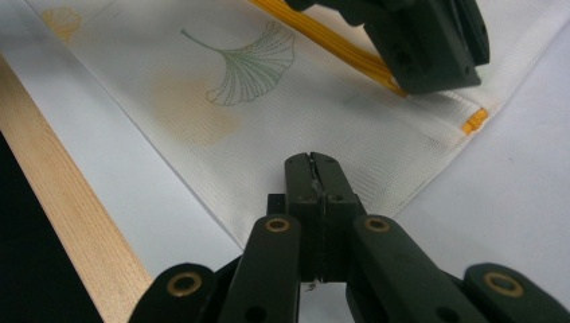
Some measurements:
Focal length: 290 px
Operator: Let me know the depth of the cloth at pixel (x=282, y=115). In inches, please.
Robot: 5.1 in or so.
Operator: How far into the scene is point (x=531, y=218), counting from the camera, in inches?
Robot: Looks like 3.8 in.
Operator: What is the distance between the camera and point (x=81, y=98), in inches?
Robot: Roughly 6.2 in from the viewpoint.
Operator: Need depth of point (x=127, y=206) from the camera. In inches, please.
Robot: Its depth is about 5.1 in.
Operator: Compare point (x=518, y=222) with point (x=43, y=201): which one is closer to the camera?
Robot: Looks like point (x=518, y=222).
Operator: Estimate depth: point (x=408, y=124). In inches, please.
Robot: Estimated at 4.5 in.
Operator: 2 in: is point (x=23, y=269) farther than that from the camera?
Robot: Yes
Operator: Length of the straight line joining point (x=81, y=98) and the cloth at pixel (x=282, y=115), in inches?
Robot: Looks like 4.5 in.
